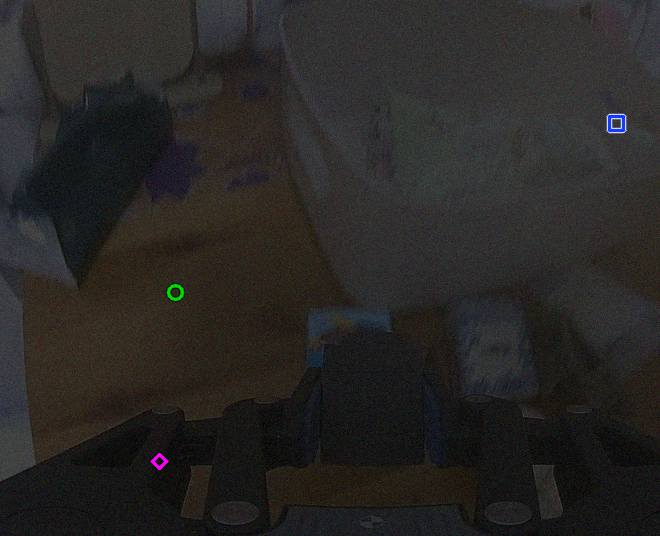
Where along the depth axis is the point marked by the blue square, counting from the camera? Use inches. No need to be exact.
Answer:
14 inches
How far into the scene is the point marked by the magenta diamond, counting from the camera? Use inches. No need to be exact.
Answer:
3 inches
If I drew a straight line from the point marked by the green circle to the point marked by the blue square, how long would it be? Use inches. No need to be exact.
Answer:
16 inches
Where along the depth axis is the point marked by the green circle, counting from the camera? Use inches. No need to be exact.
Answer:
12 inches
